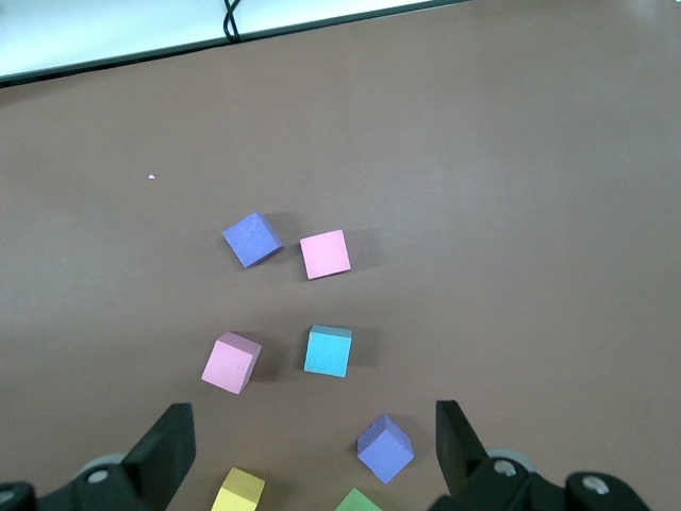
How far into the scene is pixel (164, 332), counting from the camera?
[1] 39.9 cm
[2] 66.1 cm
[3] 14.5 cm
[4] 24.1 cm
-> 2
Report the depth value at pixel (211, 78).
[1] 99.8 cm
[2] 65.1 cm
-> 2
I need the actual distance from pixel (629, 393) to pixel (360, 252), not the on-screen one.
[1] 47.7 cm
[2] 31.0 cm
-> 1
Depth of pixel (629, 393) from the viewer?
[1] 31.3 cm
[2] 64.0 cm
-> 2
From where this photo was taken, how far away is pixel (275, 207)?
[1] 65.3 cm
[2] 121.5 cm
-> 1
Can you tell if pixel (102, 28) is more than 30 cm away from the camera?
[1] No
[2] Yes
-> 2
